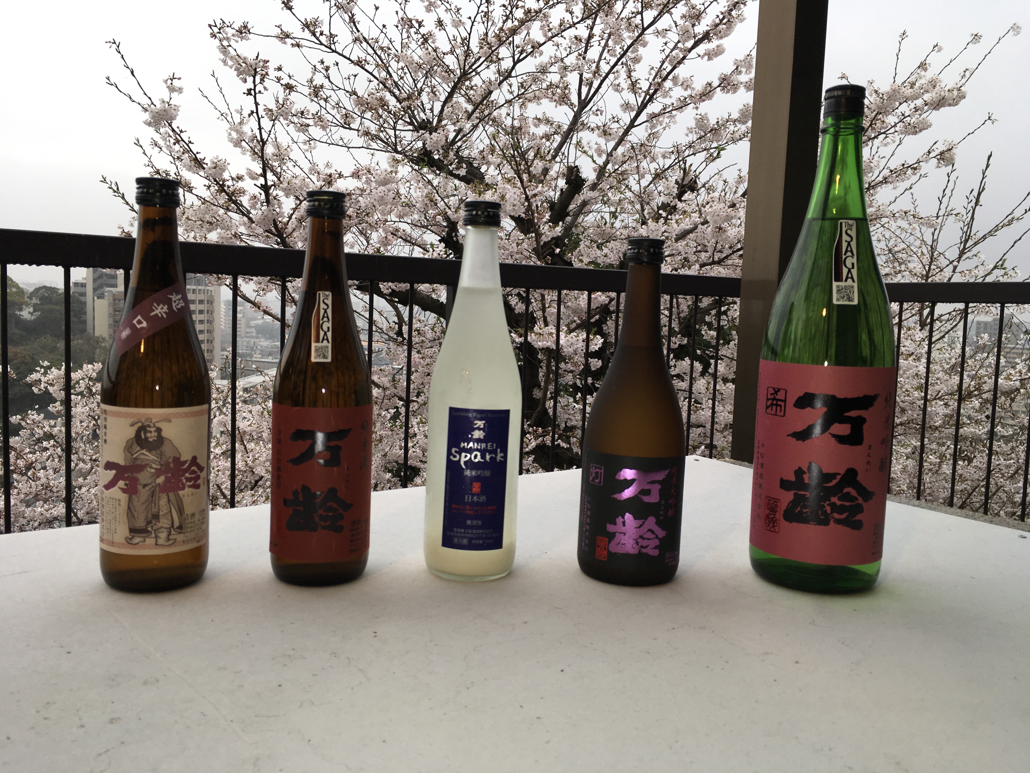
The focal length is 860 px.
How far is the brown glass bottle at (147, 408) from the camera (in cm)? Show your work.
Endpoints: (160, 176), (152, 591)
True size ≈ 31.1 cm
Apparent size = √((160 − 152)² + (591 − 176)²) = 415 px
Depth = focal length × true size / apparent size = 860 × 31.1 / 415 = 64.4 cm
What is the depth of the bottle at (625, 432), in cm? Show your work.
Endpoints: (647, 237), (625, 585)
True size ≈ 28.8 cm
Apparent size = √((647 − 625)² + (585 − 237)²) = 349 px
Depth = focal length × true size / apparent size = 860 × 28.8 / 349 = 71.0 cm
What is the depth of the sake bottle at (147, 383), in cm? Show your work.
Endpoints: (154, 177), (154, 591)
True size ≈ 31.0 cm
Apparent size = 591 − 177 = 414 px
Depth = focal length × true size / apparent size = 860 × 31.0 / 414 = 64.4 cm
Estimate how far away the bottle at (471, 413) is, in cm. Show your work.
Endpoints: (483, 200), (469, 581)
True size ≈ 31.1 cm
Apparent size = √((483 − 469)² + (581 − 200)²) = 381 px
Depth = focal length × true size / apparent size = 860 × 31.1 / 381 = 70.2 cm
